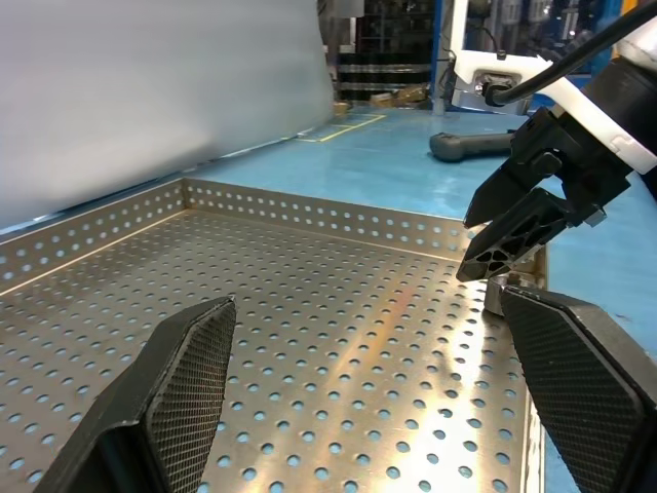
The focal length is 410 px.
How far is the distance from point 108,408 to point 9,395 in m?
0.244

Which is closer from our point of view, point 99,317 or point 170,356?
point 170,356

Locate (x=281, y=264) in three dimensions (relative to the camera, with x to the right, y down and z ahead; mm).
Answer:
(-44, 15, 369)

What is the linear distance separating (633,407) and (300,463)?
0.555 ft

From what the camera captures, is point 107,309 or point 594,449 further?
point 107,309

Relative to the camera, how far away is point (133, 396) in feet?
0.203

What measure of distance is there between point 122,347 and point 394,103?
1195 millimetres

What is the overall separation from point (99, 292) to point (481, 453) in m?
0.303

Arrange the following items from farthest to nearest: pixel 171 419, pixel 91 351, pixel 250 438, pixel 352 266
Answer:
pixel 352 266, pixel 91 351, pixel 250 438, pixel 171 419

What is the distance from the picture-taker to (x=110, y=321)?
29.5 cm

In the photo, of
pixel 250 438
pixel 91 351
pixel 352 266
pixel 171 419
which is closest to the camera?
pixel 171 419

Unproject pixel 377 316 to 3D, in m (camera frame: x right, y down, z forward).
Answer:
(0.035, 0.050, 0.298)

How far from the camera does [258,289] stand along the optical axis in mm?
334

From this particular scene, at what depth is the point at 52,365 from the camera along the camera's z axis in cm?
25.8

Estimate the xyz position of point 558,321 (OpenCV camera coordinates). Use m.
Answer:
(0.045, 0.014, 0.079)

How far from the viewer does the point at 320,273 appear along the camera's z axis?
354 mm

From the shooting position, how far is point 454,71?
0.223 m

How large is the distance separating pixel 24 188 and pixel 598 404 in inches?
21.19

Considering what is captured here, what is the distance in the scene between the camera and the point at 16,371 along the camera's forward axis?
25.3cm

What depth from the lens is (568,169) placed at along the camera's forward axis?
223 millimetres

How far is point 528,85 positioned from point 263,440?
0.715 feet

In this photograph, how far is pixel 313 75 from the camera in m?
0.922

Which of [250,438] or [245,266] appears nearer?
[250,438]
